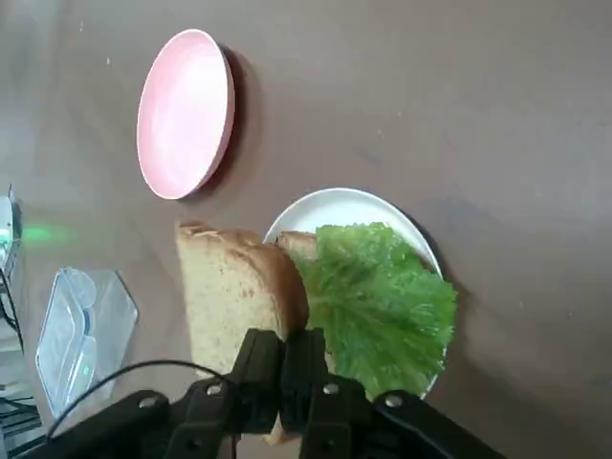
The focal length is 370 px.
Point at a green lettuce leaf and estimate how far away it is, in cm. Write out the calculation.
Position in the image: (378, 301)
Edges: (315, 252), (439, 373)
Size in the image = √((439 − 315)² + (373 − 252)²) = 173 px
Actual size ≈ 11.6 cm
Distance from the camera = focal length × actual size ÷ size in the image = 370 × 11.6 ÷ 173 = 24.8 cm
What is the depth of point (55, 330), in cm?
53.7
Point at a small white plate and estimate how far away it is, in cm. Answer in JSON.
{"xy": [368, 203], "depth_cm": 27.7}
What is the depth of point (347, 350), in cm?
24.7
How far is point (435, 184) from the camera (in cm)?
26.0
